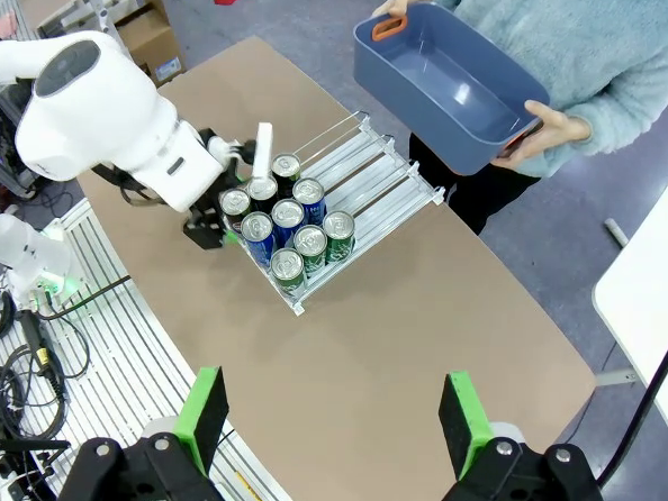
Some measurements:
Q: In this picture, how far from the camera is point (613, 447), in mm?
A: 1418 mm
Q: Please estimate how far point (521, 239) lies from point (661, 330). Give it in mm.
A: 1078 mm
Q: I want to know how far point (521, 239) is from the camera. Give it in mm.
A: 1776 mm
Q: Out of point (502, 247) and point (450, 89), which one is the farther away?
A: point (502, 247)
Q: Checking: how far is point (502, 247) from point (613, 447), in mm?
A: 1136 mm
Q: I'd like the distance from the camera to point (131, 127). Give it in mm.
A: 329 mm
